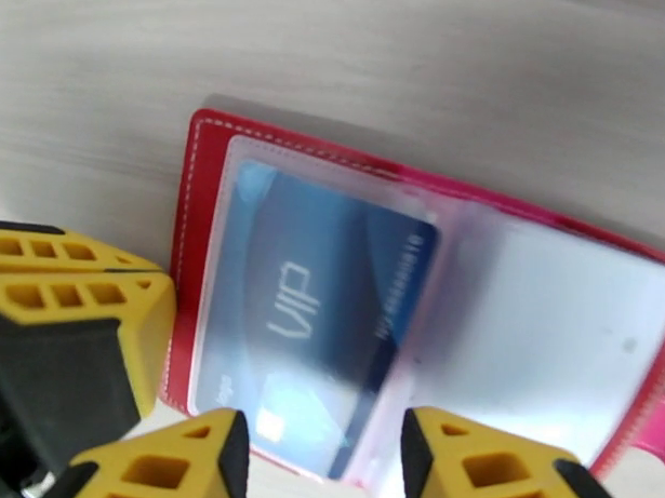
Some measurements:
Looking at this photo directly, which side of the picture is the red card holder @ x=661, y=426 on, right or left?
right

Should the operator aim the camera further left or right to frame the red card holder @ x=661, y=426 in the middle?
right

